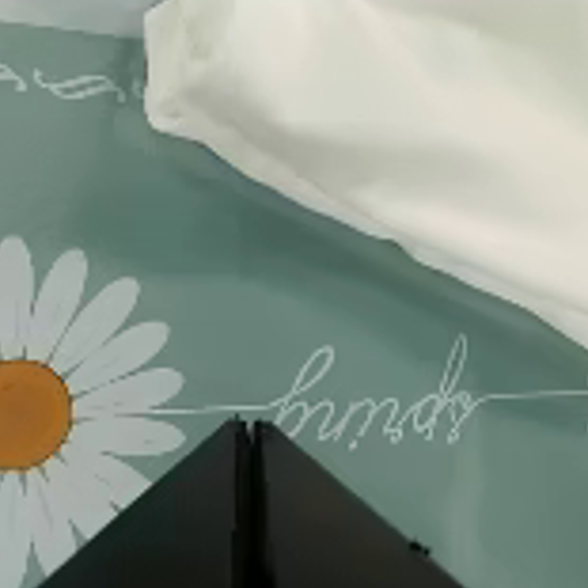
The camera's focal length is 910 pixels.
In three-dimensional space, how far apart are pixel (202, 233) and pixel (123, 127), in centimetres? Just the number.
4.8

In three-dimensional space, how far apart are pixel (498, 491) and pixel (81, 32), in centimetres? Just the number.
25.5

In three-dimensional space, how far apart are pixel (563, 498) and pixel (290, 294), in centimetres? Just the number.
16.7

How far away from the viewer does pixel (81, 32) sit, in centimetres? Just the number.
31.9

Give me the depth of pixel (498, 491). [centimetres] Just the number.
40.0

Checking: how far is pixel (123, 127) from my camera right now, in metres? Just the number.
0.325

